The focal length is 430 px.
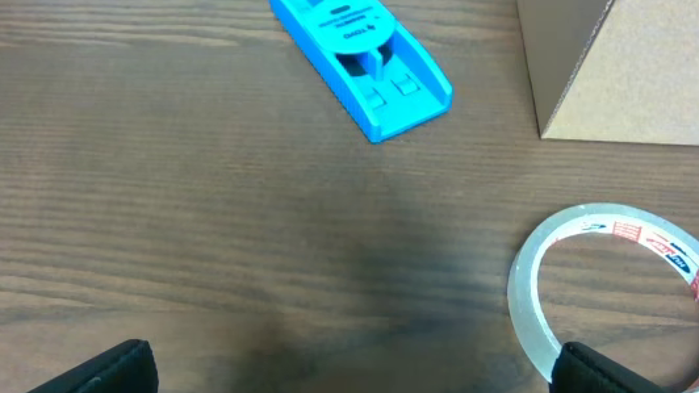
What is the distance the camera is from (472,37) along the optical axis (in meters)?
0.281

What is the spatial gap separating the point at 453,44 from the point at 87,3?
0.269 metres

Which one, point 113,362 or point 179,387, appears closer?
point 113,362

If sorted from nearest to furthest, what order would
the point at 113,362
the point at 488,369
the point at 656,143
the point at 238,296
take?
the point at 113,362
the point at 488,369
the point at 238,296
the point at 656,143

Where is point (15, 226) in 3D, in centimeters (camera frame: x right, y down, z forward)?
(-17.1, 1.6, 21.6)

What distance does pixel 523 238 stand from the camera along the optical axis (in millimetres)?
201

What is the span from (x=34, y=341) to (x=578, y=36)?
0.275 m

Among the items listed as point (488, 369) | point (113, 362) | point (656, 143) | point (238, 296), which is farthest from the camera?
point (656, 143)

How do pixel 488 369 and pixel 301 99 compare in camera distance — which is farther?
pixel 301 99

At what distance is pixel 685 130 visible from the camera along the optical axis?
22.0 cm

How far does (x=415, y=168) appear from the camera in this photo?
0.739 ft

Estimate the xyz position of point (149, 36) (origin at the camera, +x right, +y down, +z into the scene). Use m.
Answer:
(-0.137, -0.110, 0.295)

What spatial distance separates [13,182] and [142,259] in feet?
0.319

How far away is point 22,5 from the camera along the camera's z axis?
32.0 cm

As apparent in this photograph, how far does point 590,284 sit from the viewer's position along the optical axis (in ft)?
0.615

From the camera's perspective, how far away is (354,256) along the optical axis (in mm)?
199

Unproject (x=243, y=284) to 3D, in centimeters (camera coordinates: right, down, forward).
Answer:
(-4.9, 4.0, 19.4)

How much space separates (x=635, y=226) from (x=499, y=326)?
80mm

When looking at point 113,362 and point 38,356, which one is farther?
point 38,356

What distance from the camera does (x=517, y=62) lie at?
0.266 metres

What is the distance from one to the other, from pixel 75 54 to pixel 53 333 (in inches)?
7.63

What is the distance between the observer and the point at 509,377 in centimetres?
16.8

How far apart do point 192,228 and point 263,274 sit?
46 mm
